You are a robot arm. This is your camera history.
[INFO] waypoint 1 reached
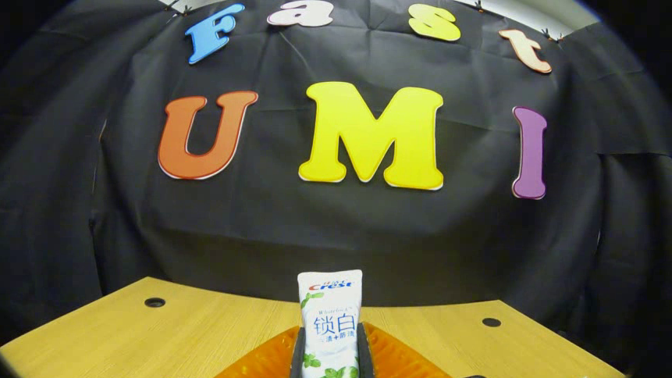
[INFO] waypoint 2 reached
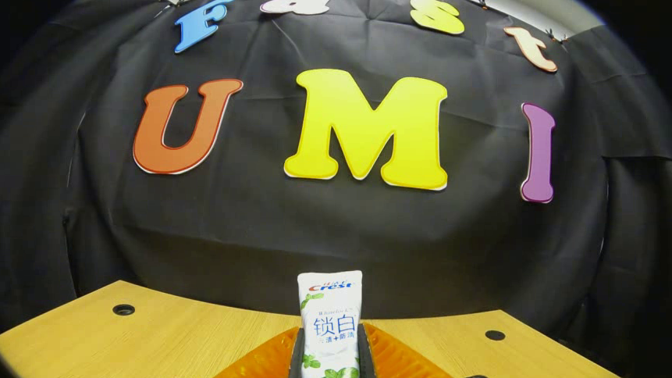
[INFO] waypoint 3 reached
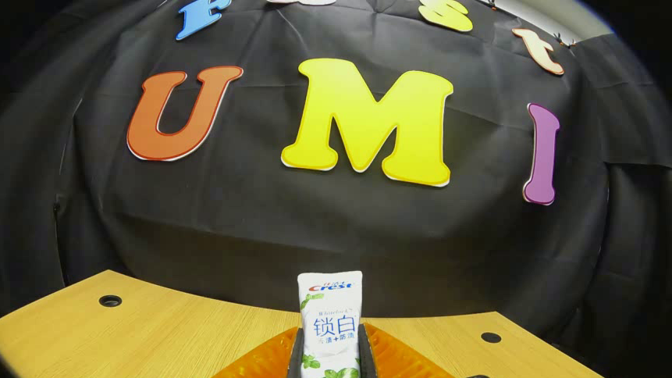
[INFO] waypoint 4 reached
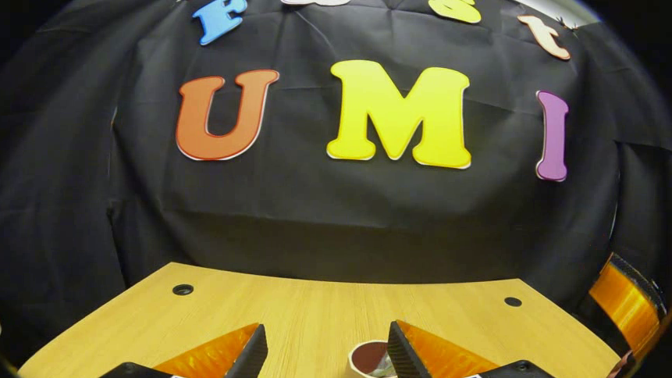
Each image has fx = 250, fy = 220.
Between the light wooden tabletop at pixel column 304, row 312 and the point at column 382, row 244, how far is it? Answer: 25.2 centimetres
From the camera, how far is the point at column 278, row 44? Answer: 57.4 centimetres
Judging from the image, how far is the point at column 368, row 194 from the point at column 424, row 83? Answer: 34.0 centimetres
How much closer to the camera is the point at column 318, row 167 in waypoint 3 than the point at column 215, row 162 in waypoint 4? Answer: 9.9 centimetres
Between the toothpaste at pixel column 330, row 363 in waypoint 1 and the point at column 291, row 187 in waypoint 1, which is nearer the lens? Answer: the toothpaste at pixel column 330, row 363 in waypoint 1
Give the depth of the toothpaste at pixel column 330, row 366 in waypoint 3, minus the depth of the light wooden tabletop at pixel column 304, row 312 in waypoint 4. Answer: -32.6 centimetres
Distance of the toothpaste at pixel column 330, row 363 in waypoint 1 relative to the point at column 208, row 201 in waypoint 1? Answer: 56.9 centimetres
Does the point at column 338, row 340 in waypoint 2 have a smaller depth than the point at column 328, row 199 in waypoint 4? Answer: yes
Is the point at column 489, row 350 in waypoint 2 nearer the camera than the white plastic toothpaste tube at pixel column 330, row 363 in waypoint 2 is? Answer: no
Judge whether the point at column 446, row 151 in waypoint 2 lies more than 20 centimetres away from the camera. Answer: yes
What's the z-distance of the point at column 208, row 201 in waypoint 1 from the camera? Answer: 55.5 centimetres
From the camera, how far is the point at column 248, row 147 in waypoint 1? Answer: 57.9 centimetres
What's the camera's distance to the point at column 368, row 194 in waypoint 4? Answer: 55.4 centimetres
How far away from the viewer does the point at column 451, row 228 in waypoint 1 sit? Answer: 54.5 centimetres
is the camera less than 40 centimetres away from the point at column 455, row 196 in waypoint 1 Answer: no
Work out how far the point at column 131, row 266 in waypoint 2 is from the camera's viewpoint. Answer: 43.6 centimetres
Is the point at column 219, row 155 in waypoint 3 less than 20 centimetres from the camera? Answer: no
